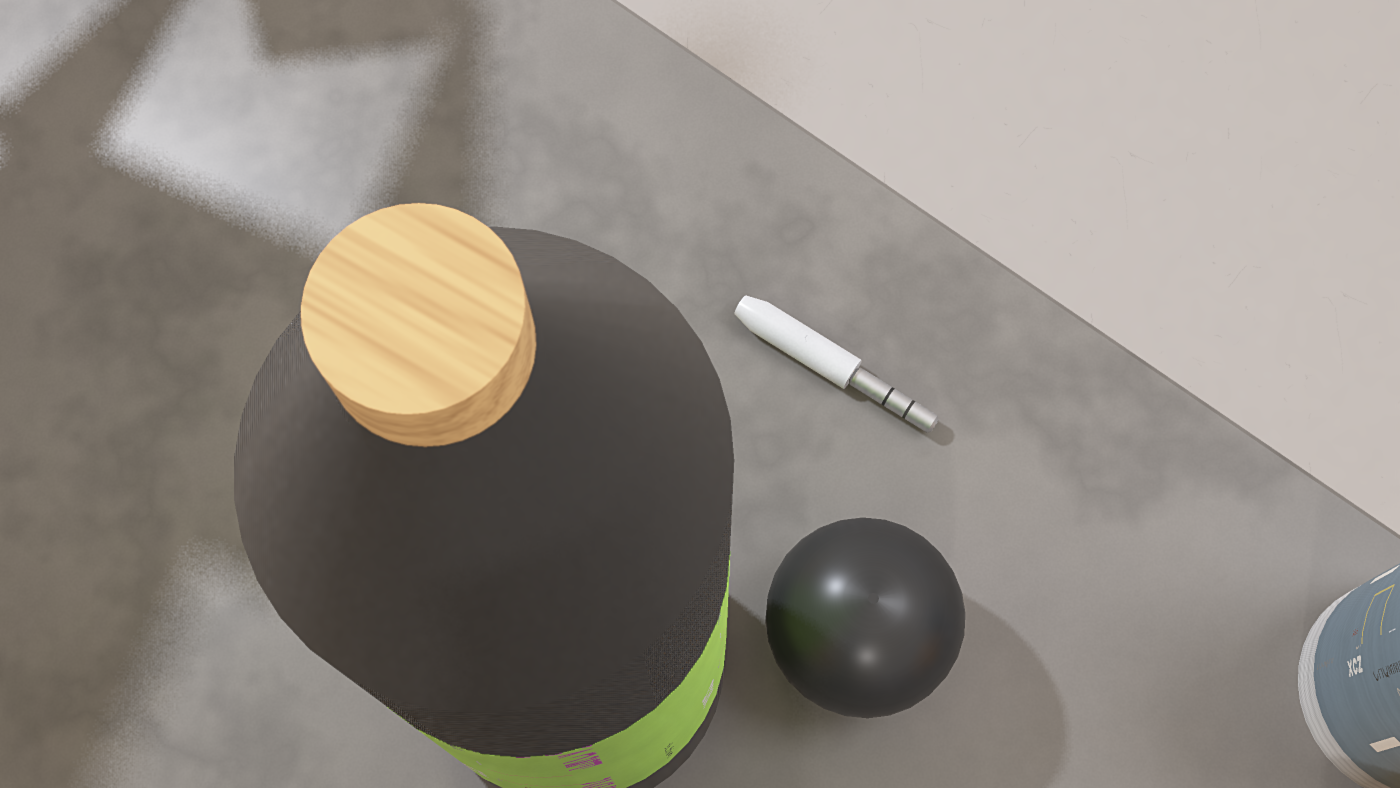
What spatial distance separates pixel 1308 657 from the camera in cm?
52.8

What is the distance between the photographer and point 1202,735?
530 millimetres

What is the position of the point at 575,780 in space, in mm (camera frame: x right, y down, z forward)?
(-30, 93, 434)

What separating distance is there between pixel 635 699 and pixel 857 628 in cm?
14.6

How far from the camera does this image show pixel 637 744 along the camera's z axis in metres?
0.41

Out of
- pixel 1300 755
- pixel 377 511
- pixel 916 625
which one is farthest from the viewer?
pixel 1300 755

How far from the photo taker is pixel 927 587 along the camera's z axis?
0.49 m

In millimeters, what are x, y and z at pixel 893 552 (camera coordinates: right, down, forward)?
(53, 44, 493)

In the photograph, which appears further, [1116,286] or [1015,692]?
[1116,286]

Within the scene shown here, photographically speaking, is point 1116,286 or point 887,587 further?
point 1116,286

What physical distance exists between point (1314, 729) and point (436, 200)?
0.32 meters

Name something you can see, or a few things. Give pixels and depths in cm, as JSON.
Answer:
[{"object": "plug", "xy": [827, 359], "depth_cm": 55.4}, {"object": "ball", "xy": [865, 617], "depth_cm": 48.4}]

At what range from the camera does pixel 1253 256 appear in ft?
4.37

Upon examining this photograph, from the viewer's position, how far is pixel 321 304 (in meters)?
0.24

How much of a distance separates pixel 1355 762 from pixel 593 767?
0.763ft

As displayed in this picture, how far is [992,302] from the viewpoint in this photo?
570mm

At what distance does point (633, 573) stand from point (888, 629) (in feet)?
0.67

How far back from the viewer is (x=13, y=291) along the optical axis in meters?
0.57
